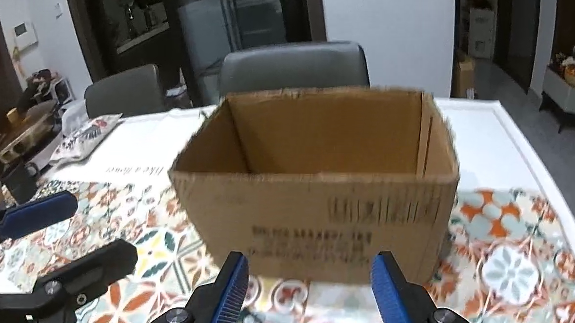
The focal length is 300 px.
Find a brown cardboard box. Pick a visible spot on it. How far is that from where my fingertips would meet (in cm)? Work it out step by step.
Where the fingertips would meet: at (312, 260), depth ≈ 12.9 cm
Brown cardboard box: at (311, 181), depth ≈ 20.6 cm
Forward = object depth - fingertip depth = 20.6 - 12.9 = 7.7 cm
Right of the fingertips ≈ 0.0 cm
Down from the fingertips ≈ -3.4 cm
Straight-line distance = sqrt(forward^2 + right^2 + down^2) = sqrt(7.7^2 + 0.0^2 + (-3.4)^2) = 8.4 cm
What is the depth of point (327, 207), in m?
0.220
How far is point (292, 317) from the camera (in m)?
0.279
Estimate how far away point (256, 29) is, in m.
1.395
